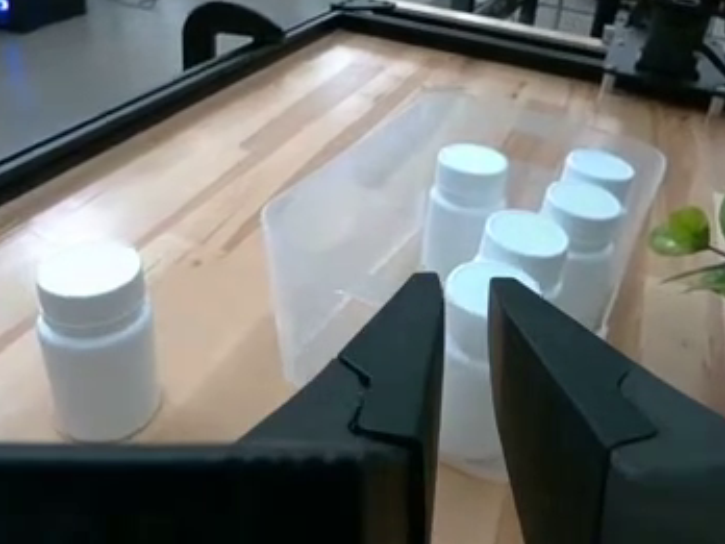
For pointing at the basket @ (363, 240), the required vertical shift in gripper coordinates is down.
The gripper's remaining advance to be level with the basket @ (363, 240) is 273 mm.
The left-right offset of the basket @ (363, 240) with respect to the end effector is 39 mm to the left.
